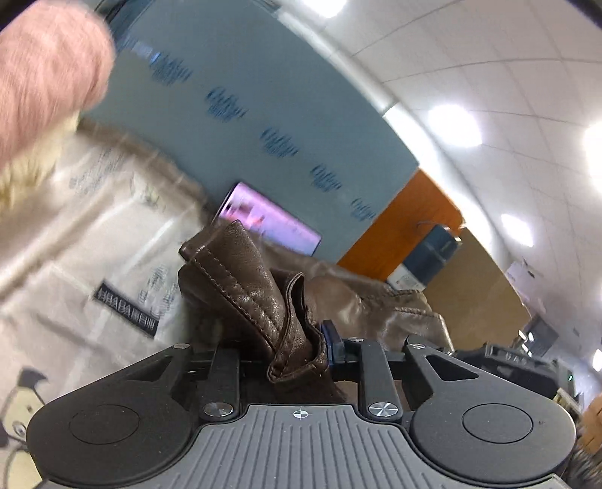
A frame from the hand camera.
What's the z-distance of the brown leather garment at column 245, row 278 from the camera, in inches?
3.8 in
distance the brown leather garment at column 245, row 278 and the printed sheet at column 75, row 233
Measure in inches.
5.7 in
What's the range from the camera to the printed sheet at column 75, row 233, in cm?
14.4 cm
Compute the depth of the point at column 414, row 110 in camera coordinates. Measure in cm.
340.5 cm
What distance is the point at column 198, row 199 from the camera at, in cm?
33.4 cm
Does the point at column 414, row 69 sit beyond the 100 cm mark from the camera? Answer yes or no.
Yes
